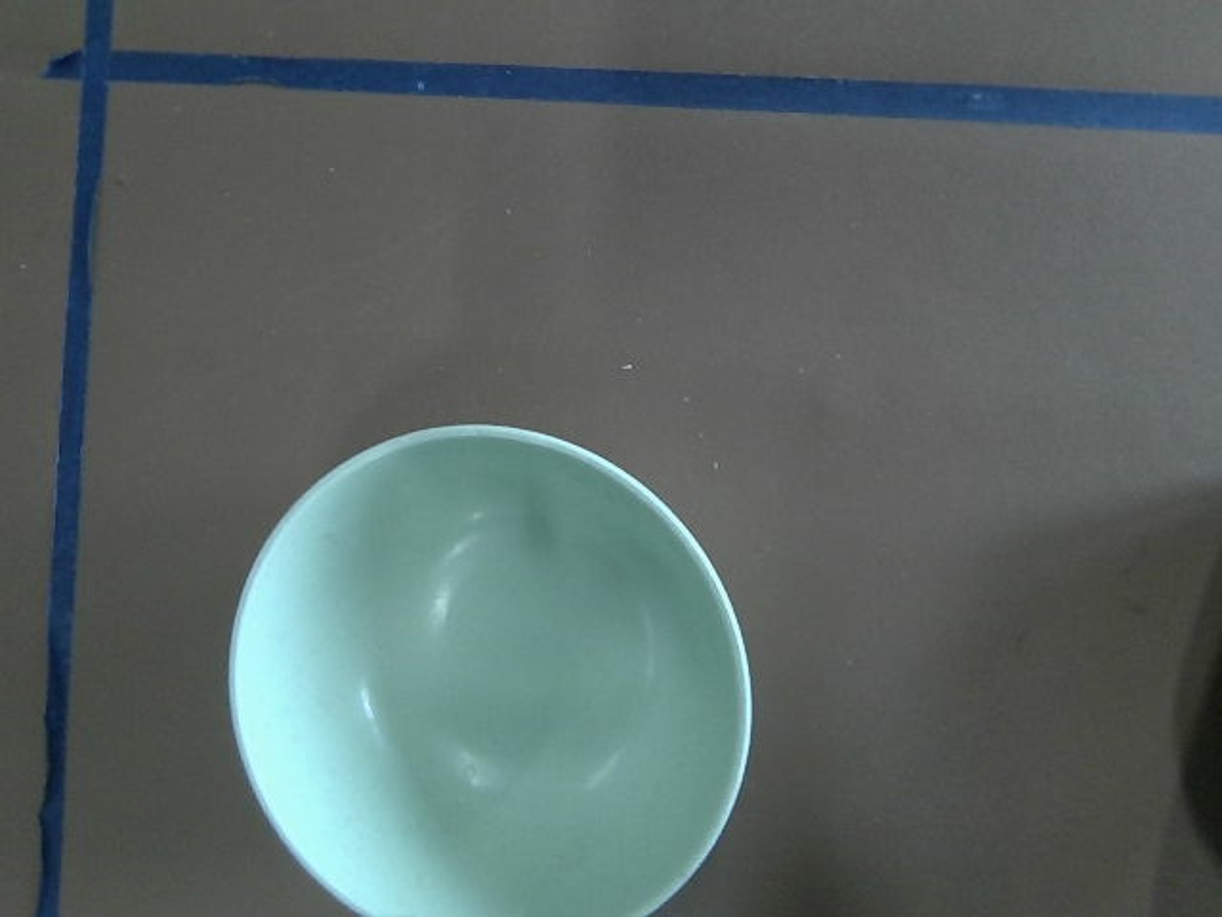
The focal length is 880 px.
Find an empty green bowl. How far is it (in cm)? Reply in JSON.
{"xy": [489, 671], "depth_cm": 26.7}
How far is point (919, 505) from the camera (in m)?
0.255
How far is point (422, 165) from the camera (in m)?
0.271
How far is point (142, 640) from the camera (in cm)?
29.0
